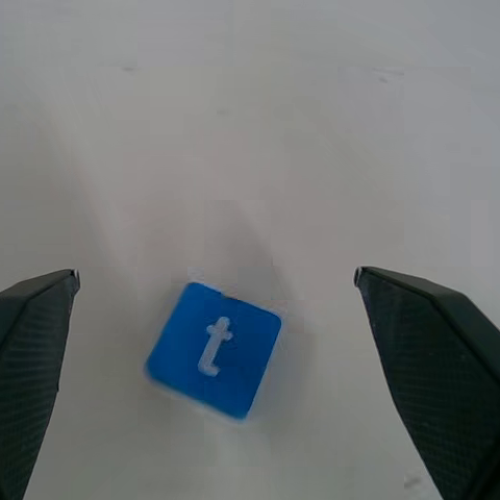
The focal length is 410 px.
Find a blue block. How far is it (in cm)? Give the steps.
Location: (211, 351)
Endpoints: (163, 329), (265, 370)
Apparent span = √((265 - 163)² + (370 - 329)²) = 110 px
Actual span ≈ 3.3 cm
Depth = focal length × actual span / apparent span = 410 × 3.3 / 110 = 12.3 cm
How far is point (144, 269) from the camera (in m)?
0.147
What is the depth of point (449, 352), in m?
0.067
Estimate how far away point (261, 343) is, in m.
0.124
